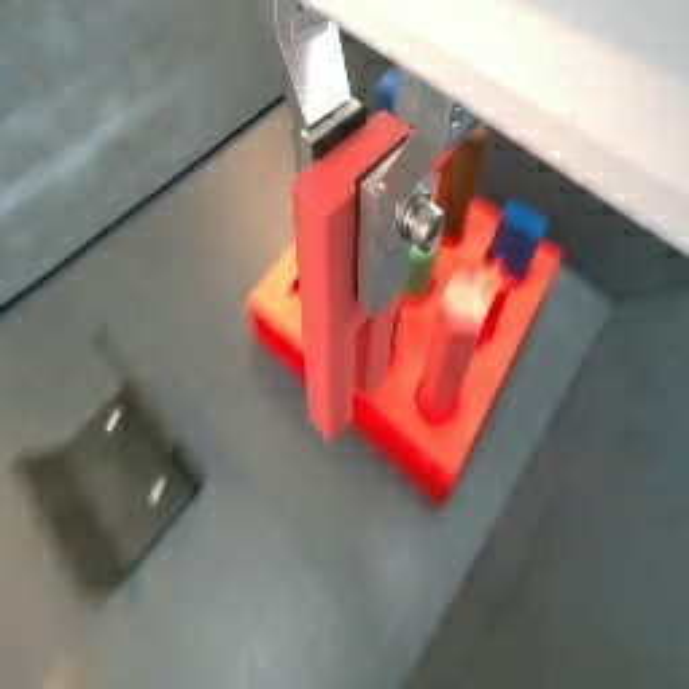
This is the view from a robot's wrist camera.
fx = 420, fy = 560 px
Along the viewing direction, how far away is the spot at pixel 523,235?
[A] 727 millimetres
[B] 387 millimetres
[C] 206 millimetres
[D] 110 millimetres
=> B
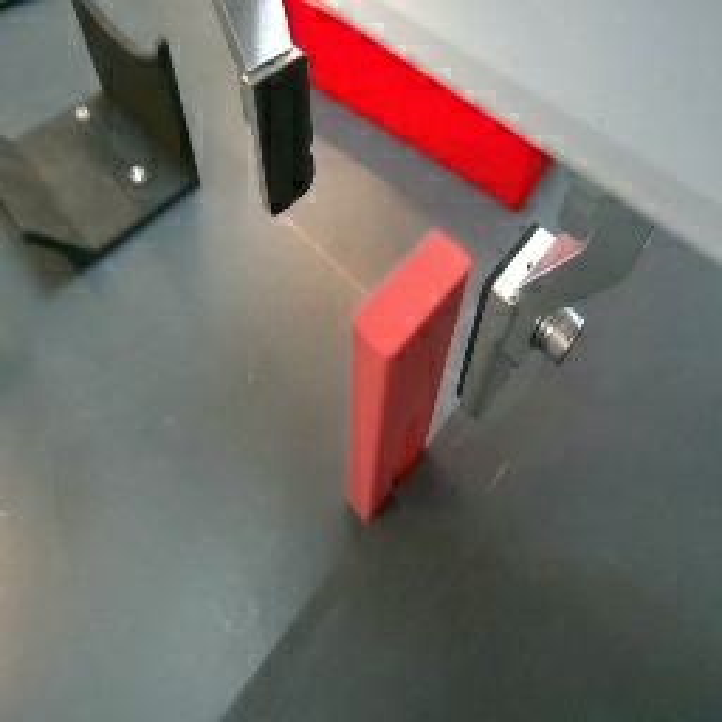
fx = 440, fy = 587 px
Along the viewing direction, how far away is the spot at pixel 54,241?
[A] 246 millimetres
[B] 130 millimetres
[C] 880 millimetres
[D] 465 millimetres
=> A
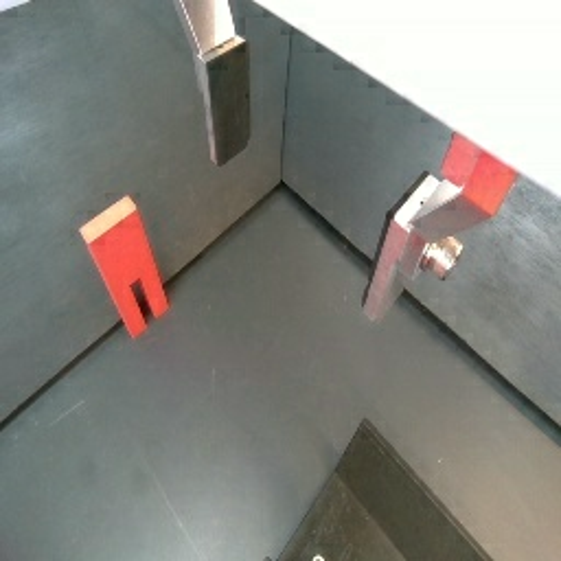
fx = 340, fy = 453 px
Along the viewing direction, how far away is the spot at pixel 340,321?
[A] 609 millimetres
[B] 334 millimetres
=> B
